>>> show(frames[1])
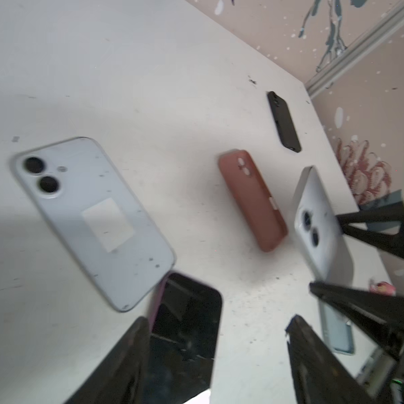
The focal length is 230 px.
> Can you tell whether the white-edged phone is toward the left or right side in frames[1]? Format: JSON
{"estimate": "left"}
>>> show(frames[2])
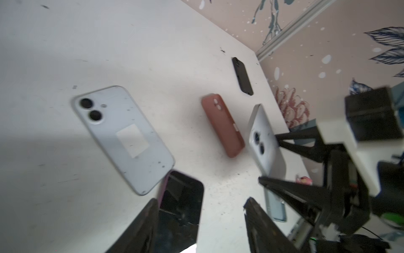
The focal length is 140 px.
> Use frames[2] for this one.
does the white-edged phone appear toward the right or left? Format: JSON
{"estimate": "left"}
